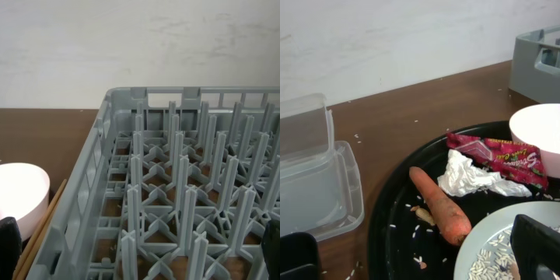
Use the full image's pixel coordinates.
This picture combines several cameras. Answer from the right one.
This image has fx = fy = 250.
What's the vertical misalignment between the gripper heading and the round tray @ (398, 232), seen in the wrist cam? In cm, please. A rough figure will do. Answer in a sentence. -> The TCP, moving up or down in the tool frame to center on the round tray @ (398, 232), needs to go 14 cm down.
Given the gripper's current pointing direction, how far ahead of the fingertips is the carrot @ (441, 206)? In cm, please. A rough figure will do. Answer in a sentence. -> The approach-axis offset between the TCP and the carrot @ (441, 206) is 14 cm.
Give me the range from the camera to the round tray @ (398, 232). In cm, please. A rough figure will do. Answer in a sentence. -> From the viewpoint of this photo, the round tray @ (398, 232) is 28 cm away.
